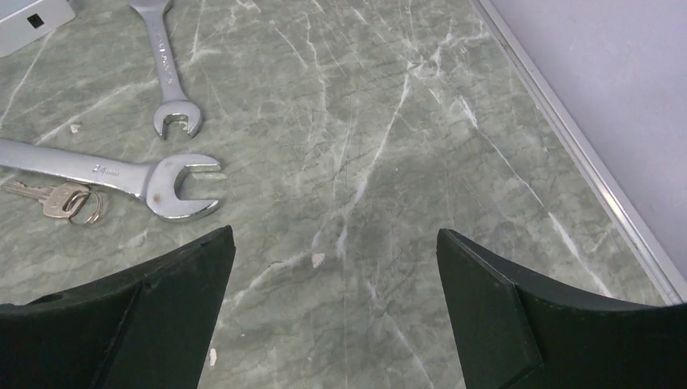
Operator: Estimate the distance between the fingertips and the small wrench near 166,69. [mm]
Robot: 213 mm
Operator: Relative to my fingertips, how far to the side is the large wrench near 121,174? [mm]
Robot: Left by 139 mm
Operator: Does reaching the loose small key near 57,200 mean moving the hand left or right?
Robot: Left
Operator: How far does the hand need to go straight ahead to be even with the large wrench near 121,174? [mm]
Robot: 69 mm
